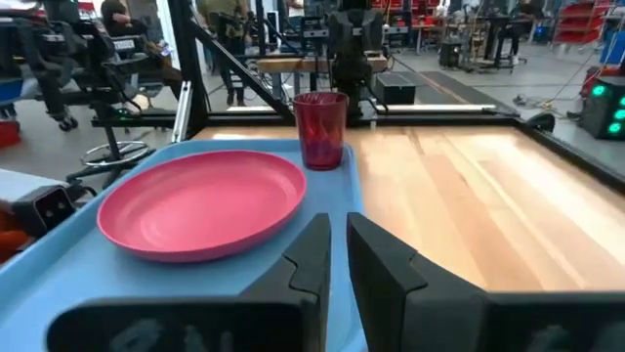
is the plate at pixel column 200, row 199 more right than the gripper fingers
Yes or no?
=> No
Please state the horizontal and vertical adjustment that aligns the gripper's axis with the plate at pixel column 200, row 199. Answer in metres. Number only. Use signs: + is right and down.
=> -0.165, 0.127
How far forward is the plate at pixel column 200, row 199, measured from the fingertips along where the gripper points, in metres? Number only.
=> 0.300
